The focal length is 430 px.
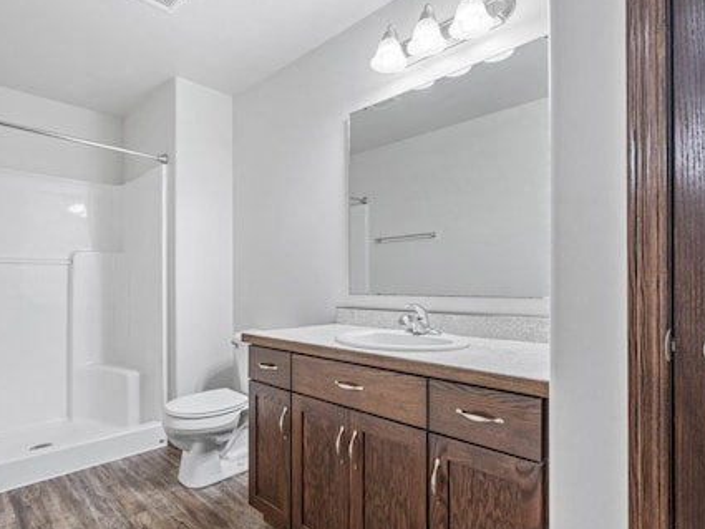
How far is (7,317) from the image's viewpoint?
2.92 meters

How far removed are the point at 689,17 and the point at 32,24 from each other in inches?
112

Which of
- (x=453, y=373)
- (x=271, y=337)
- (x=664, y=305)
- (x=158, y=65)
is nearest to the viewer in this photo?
(x=664, y=305)

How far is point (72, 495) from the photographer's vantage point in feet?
7.01

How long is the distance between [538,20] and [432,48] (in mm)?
432

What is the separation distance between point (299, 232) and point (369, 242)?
1.80 feet

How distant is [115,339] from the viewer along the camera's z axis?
11.0ft

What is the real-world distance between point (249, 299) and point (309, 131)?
46.5 inches

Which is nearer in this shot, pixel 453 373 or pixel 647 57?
pixel 647 57

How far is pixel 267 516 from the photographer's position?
1745 mm

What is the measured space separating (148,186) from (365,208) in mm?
1790

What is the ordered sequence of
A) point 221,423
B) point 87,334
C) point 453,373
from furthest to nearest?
point 87,334, point 221,423, point 453,373

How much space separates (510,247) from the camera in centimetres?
167

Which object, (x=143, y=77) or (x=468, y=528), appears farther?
(x=143, y=77)

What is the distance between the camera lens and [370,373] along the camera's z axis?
4.45 feet

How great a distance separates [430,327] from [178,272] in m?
1.79

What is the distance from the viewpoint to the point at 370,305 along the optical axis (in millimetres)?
2166

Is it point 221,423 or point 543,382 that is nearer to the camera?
point 543,382

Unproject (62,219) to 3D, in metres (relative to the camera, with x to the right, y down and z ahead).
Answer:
(-2.15, -0.33, 3.19)

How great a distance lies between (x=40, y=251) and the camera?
3.08 meters

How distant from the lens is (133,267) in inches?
128

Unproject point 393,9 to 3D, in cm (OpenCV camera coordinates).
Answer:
(20, -122, 210)

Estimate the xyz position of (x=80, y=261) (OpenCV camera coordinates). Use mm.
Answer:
(-2043, -21, 3220)
